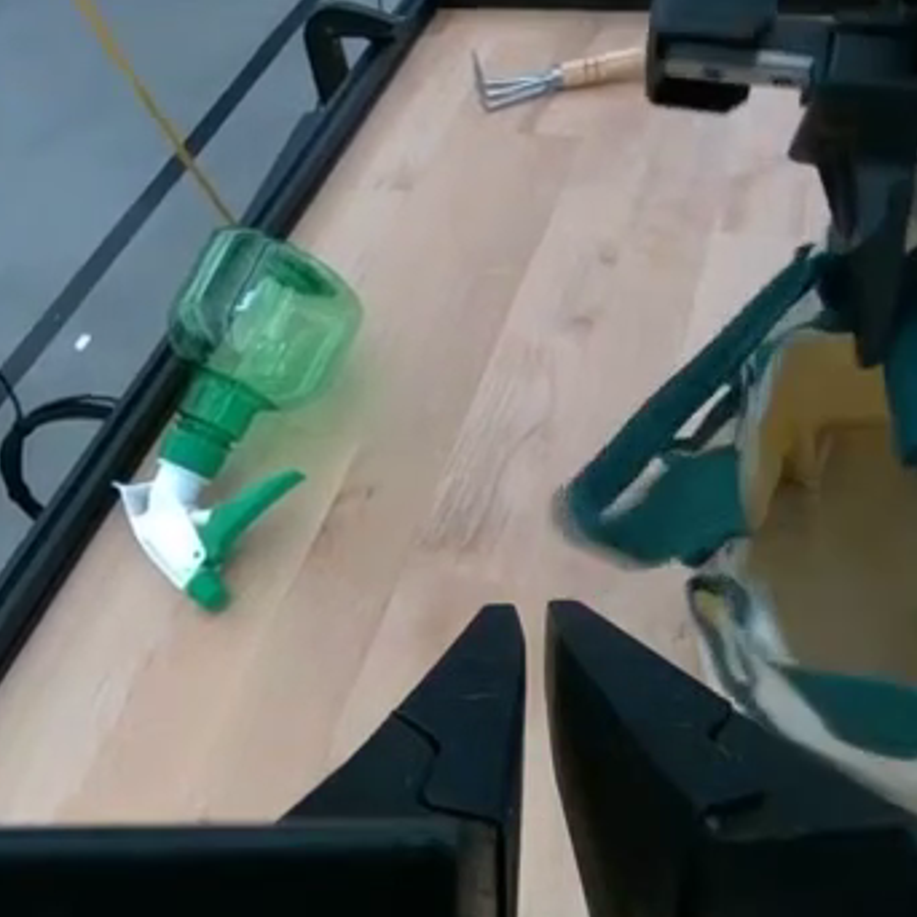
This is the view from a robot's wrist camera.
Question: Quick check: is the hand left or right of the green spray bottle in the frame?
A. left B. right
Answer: B

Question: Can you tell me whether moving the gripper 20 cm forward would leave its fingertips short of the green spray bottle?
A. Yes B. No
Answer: A

